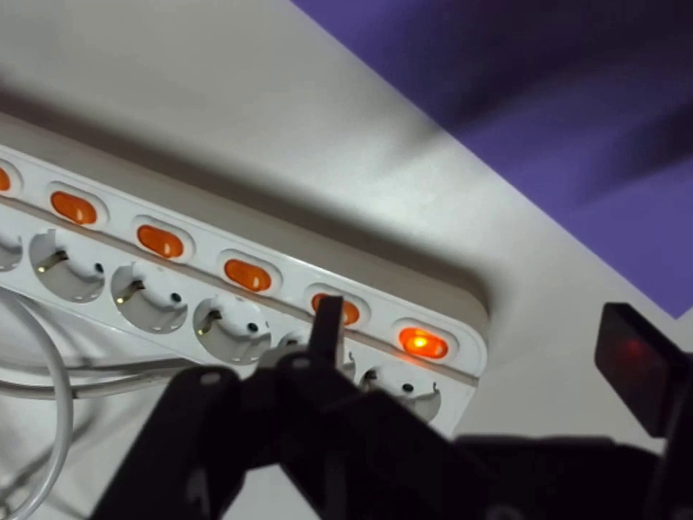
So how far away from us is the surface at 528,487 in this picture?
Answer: approximately 3.2 in
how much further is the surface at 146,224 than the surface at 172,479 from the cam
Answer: approximately 6.5 in
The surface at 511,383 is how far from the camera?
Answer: approximately 11.1 in
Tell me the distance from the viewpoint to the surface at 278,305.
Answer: approximately 10.0 in
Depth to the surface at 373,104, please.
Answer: approximately 9.2 in
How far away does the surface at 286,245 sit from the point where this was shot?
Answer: approximately 9.8 in
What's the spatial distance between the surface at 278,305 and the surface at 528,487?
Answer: approximately 7.2 in
